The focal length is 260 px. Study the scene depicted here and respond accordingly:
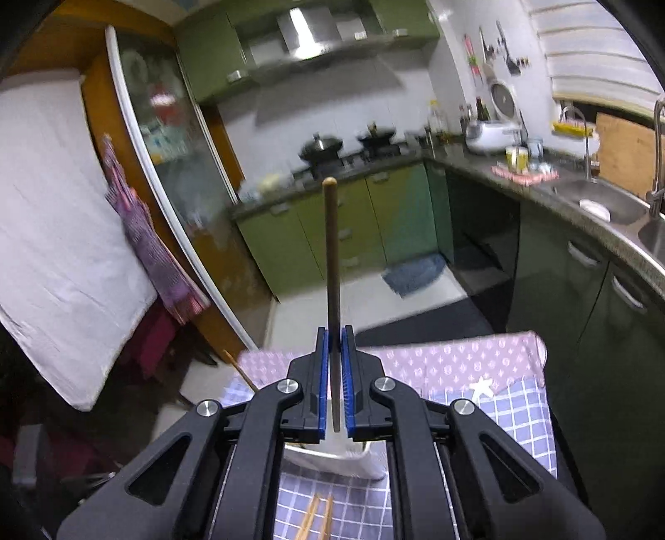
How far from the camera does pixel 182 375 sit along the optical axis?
157.1cm

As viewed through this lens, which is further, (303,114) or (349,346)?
(303,114)

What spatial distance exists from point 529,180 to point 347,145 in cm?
147.4

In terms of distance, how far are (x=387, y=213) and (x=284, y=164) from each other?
810 mm

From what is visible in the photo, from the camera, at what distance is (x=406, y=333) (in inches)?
53.73

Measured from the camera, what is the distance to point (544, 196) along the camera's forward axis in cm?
55.5

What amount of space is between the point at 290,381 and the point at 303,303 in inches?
71.89

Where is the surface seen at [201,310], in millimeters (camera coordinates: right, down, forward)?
(-713, 202, 1280)

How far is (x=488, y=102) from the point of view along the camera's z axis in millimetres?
1092

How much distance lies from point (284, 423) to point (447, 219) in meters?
1.561

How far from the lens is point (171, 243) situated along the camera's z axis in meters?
1.052

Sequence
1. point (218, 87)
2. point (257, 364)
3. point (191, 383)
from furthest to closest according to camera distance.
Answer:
point (191, 383), point (218, 87), point (257, 364)

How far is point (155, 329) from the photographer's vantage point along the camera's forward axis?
1.135m

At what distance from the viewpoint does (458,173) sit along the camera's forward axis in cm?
101.1

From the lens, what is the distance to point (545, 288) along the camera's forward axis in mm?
633

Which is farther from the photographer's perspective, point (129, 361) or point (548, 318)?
point (129, 361)

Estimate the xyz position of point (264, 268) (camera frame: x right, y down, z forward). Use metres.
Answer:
(-0.472, -0.044, 1.783)
